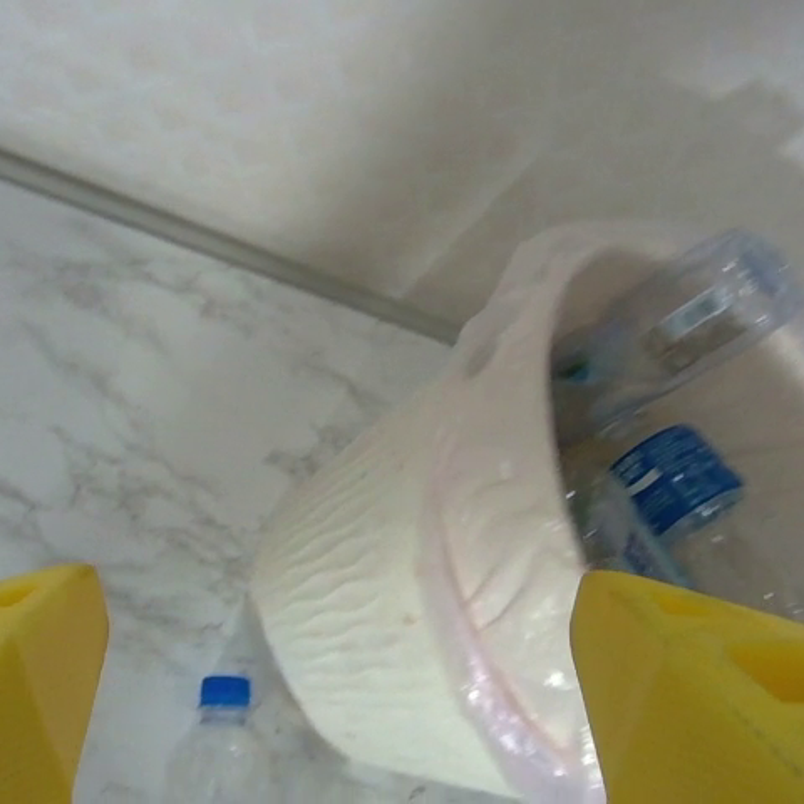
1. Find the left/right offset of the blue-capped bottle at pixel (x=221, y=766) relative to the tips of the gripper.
Probably 7.3 centimetres to the left.
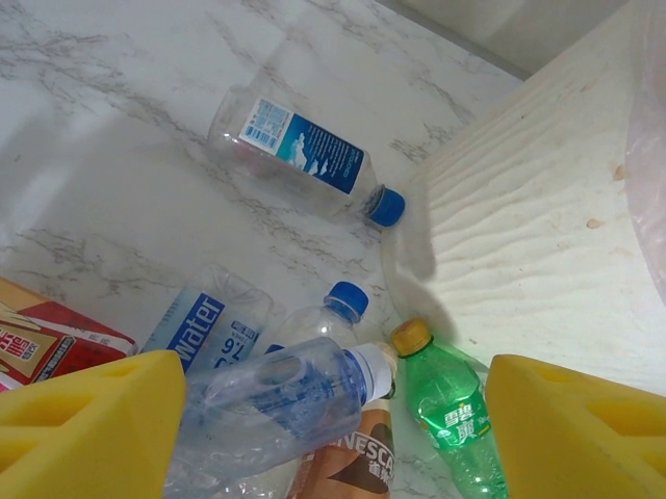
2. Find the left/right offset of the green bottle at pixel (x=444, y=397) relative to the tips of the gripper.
Probably 8.2 centimetres to the right.
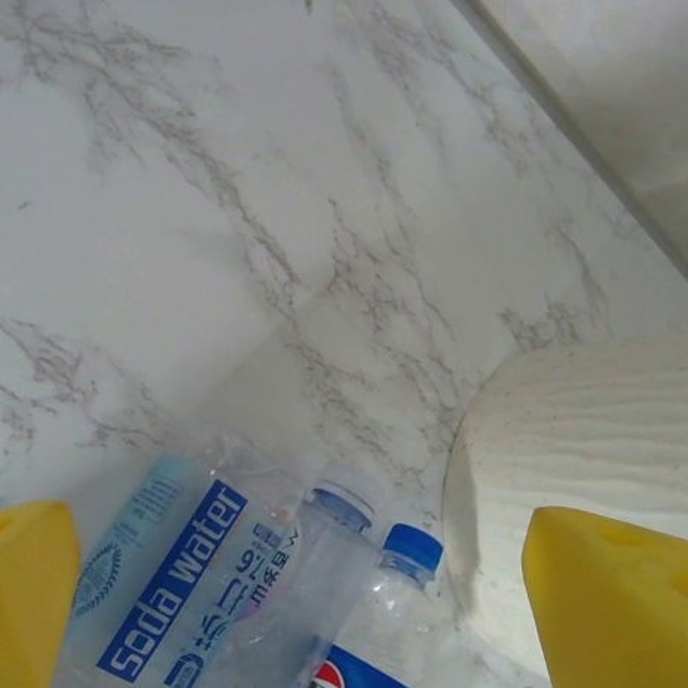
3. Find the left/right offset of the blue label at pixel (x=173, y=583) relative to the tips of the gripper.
Probably 4.7 centimetres to the left.
